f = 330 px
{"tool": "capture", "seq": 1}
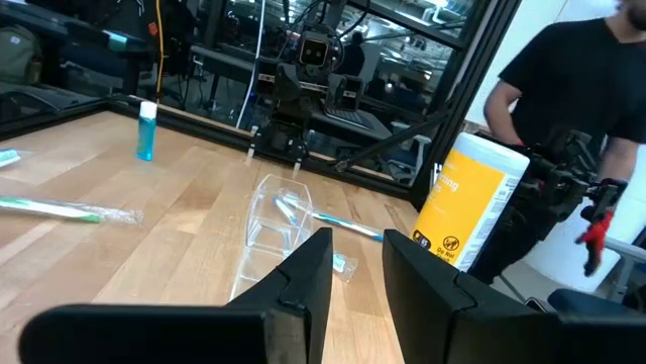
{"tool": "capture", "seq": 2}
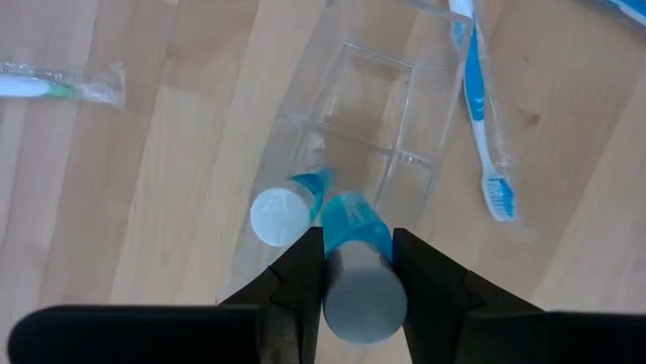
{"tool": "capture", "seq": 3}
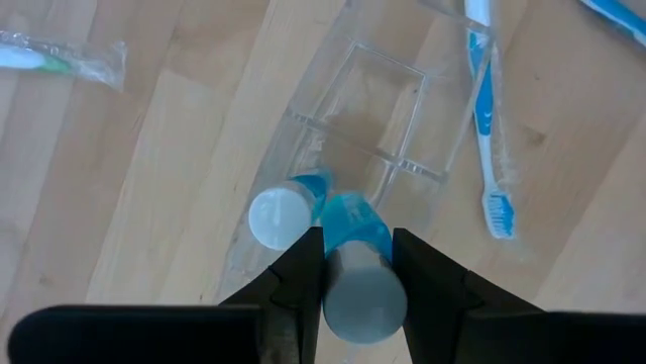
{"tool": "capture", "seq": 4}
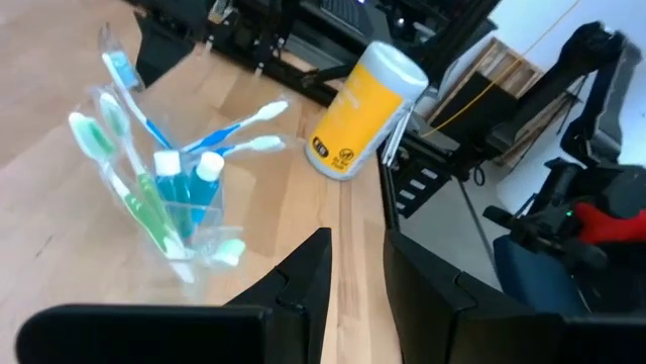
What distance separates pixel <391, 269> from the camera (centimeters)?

9.4

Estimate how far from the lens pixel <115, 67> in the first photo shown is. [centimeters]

219.0

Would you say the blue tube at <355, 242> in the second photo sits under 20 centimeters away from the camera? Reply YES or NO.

YES

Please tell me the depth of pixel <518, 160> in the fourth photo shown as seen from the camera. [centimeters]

350.3

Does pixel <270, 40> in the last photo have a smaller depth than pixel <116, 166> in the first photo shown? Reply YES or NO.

NO

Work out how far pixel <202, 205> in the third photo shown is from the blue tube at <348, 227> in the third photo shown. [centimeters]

13.3

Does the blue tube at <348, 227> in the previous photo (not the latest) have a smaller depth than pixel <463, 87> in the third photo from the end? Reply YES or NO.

YES

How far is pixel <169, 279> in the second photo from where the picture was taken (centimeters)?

22.7

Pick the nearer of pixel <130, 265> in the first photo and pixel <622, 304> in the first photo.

pixel <130, 265> in the first photo

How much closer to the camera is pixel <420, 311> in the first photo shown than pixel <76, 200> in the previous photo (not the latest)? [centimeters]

13.8

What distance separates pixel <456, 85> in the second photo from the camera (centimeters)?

20.2

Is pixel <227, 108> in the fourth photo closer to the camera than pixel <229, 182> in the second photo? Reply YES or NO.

NO

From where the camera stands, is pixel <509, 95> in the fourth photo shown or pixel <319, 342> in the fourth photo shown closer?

pixel <319, 342> in the fourth photo shown

